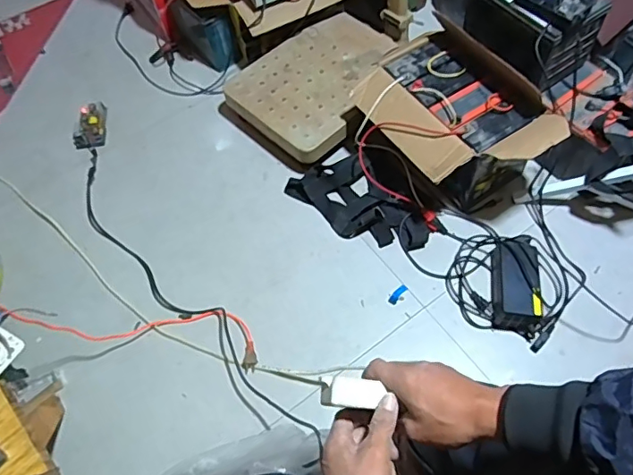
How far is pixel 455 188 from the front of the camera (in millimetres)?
1113

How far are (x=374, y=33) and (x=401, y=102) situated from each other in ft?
1.204

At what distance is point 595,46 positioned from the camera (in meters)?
1.094

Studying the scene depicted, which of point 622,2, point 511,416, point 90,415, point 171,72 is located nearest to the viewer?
point 511,416

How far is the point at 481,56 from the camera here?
40.64 inches

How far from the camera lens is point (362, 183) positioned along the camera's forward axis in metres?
1.211

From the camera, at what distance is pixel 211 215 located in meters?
1.182

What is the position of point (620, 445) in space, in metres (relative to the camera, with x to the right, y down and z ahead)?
(0.233, 0.158, 0.378)

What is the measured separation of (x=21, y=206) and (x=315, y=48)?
0.775m

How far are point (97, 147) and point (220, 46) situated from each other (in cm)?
39.5

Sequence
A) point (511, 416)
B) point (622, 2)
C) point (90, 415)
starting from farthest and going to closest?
point (622, 2), point (90, 415), point (511, 416)

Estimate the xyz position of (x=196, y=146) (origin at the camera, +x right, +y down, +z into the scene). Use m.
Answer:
(-0.288, -0.222, 1.290)

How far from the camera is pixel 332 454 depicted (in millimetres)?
514

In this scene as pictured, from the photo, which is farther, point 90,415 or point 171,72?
point 171,72

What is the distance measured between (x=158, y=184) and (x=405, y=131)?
58.3cm

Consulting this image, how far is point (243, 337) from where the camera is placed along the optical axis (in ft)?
3.383

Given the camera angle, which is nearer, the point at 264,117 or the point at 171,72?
the point at 264,117

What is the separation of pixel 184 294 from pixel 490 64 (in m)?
0.782

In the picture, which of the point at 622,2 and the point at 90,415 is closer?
the point at 90,415

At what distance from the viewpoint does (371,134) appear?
113.8 cm

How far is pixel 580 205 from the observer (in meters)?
1.117

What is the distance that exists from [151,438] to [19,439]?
0.575 meters

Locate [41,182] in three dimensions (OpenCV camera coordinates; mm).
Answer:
(-628, -126, 1256)
